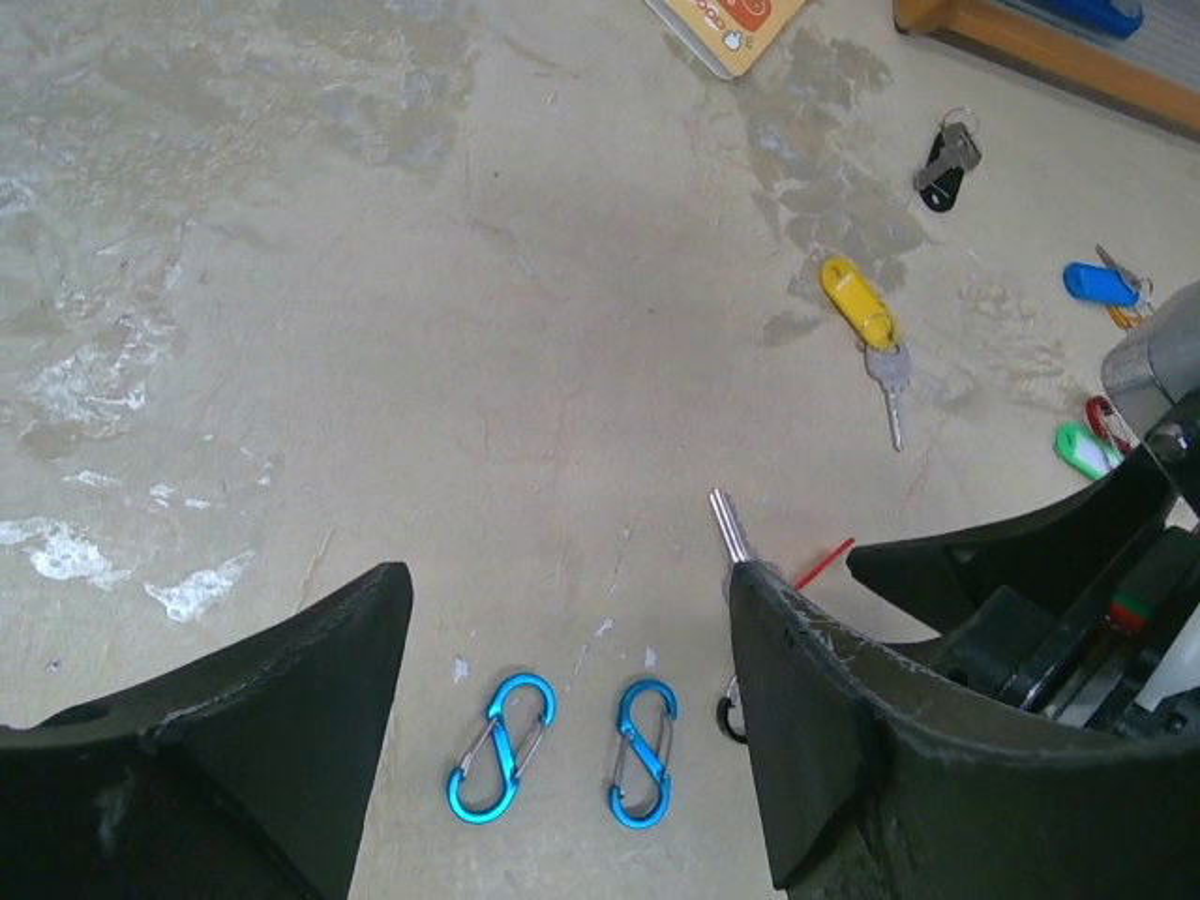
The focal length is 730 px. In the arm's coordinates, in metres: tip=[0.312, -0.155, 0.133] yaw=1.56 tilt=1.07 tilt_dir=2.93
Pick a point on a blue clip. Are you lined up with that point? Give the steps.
Blue clip: at (510, 758)
Where the gripper would land, going straight down: (466, 589)
Error right in the picture ≈ 0.018 m
Error up in the picture ≈ -0.057 m
Picture right, in the arm's axes = (cos(yaw), sin(yaw)) = (cos(1.56), sin(1.56)) = (0.011, 1.000)
Picture up, in the arm's axes = (-sin(yaw), cos(yaw)) = (-1.000, 0.011)
Move = error right × picture right + error up × picture up = 0.018 × (0.011, 1.000) + (-0.057) × (-1.000, 0.011) = (0.057, 0.017) m
New position = tip + move = (0.312, -0.155) + (0.057, 0.017) = (0.369, -0.138) m
Distance to move = √(0.057² + 0.017²) = 0.059 m
Lined up (within 0.02 m)? 0.059 ≥ 0.02, so no
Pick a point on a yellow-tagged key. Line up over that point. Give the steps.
Yellow-tagged key: at (844, 282)
Where the gripper would land, going straight down: (466, 589)
Error right in the picture ≈ 0.164 m
Error up in the picture ≈ 0.139 m
Picture right, in the arm's axes = (cos(yaw), sin(yaw)) = (cos(1.56), sin(1.56)) = (0.011, 1.000)
Picture up, in the arm's axes = (-sin(yaw), cos(yaw)) = (-1.000, 0.011)
Move = error right × picture right + error up × picture up = 0.164 × (0.011, 1.000) + 0.139 × (-1.000, 0.011) = (-0.137, 0.166) m
New position = tip + move = (0.312, -0.155) + (-0.137, 0.166) = (0.175, 0.011) m
Distance to move = √((-0.137)² + 0.166²) = 0.215 m
Lined up before the move (within 0.02 m)? 0.215 ≥ 0.02, so no
